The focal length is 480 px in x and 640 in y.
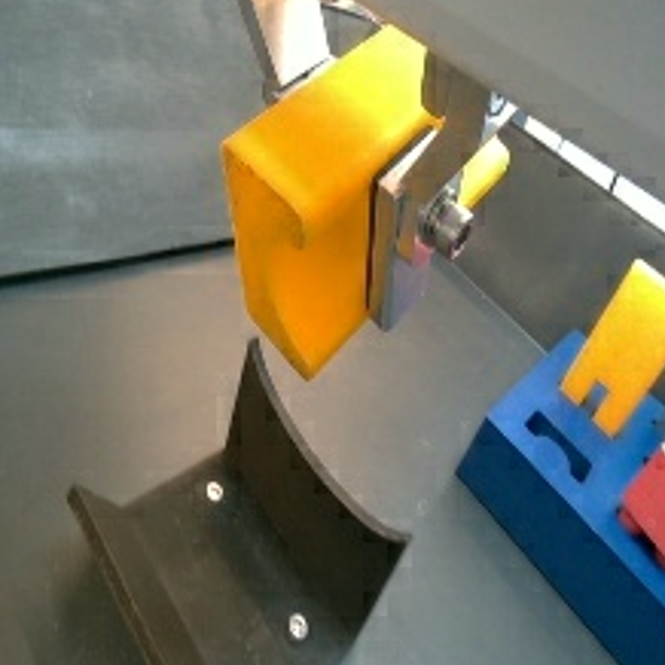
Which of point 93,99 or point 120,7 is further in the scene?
point 120,7

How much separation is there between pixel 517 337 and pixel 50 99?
50.5 centimetres

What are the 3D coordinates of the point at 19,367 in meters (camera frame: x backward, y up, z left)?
(-0.297, -0.017, 0.198)

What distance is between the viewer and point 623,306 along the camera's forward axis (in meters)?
0.381

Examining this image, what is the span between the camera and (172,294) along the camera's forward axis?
394 millimetres

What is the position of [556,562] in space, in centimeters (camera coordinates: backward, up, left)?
(-33.7, -12.4, -16.1)

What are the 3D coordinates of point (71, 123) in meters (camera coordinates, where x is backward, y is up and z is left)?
(-0.371, 0.123, 0.204)

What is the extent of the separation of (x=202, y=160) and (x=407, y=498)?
0.298 m

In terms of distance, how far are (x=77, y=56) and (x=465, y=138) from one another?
38.8 centimetres

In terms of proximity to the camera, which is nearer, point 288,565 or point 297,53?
point 297,53

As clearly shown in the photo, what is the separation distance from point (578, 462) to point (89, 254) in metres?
0.402

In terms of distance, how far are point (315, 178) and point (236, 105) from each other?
0.417m

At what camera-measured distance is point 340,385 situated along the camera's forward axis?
1.312ft

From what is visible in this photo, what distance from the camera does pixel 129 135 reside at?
403 mm

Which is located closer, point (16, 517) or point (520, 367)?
point (16, 517)

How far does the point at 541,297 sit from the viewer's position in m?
0.578

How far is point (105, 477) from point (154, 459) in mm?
29

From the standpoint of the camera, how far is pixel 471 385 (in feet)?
1.542

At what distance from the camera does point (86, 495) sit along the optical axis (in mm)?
224

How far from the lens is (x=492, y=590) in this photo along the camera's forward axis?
32.2cm

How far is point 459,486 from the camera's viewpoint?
0.375 meters

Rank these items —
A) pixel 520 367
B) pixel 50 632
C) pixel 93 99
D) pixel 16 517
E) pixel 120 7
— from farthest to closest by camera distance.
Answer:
pixel 520 367 → pixel 120 7 → pixel 93 99 → pixel 16 517 → pixel 50 632

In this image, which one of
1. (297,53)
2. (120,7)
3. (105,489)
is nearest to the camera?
(297,53)
